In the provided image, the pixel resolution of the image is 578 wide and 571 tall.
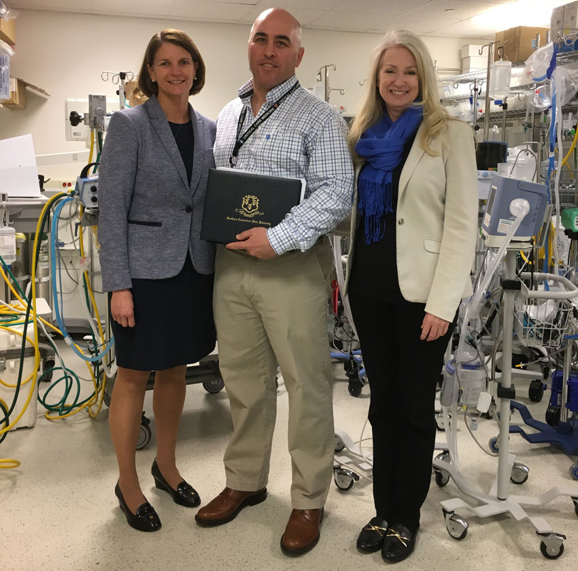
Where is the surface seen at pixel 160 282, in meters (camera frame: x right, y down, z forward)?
(-0.40, -0.01, 1.81)

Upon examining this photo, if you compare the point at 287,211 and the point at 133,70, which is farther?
the point at 133,70

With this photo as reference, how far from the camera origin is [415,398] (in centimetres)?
170

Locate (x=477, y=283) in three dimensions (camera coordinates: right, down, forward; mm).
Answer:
(700, -8, 2176)

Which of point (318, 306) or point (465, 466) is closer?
point (318, 306)

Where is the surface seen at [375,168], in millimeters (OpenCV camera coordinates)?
(246, -335, 1677)

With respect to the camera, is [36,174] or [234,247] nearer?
[234,247]

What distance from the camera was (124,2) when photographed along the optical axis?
5.17 meters

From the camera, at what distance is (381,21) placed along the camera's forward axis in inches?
237

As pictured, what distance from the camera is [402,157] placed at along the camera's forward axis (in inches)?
64.6

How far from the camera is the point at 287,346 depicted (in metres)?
1.79

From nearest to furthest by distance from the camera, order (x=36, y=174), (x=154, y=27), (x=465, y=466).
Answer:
(x=465, y=466) < (x=36, y=174) < (x=154, y=27)

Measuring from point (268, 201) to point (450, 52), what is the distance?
6017 mm

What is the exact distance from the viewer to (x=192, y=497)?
81.7 inches

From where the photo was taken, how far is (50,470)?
7.77 ft

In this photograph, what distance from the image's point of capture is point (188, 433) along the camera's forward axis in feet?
8.95

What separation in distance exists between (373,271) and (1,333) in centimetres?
188

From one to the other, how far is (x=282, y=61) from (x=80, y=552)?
1626mm

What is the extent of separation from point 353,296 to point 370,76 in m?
0.65

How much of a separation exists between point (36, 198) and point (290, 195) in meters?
1.79

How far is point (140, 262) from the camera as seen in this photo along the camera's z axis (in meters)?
1.77

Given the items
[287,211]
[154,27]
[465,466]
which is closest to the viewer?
[287,211]

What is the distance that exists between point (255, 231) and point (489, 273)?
0.73m
